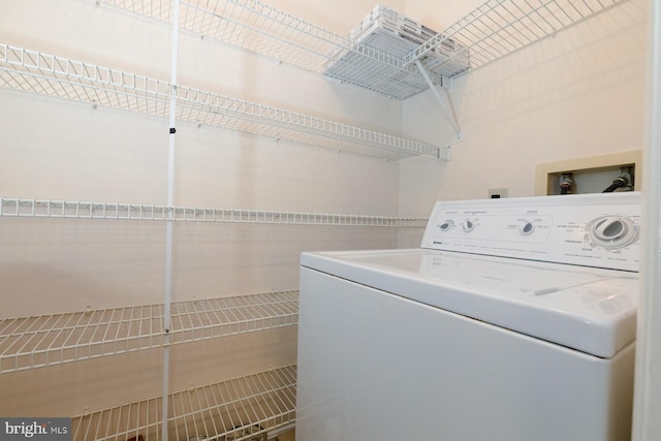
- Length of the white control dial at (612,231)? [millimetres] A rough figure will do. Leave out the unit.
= 102
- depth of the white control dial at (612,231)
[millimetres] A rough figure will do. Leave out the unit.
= 680
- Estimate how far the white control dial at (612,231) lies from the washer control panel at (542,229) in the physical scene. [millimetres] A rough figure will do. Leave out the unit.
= 127
